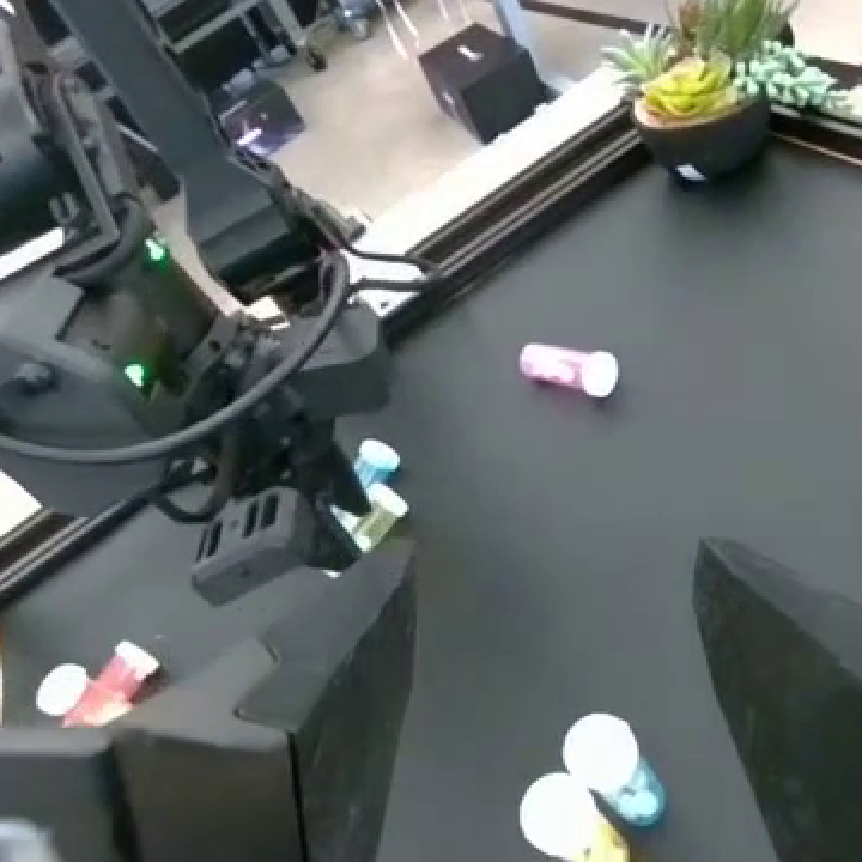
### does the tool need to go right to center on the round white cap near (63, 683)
No.

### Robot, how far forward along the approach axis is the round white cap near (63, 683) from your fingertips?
10.3 in.

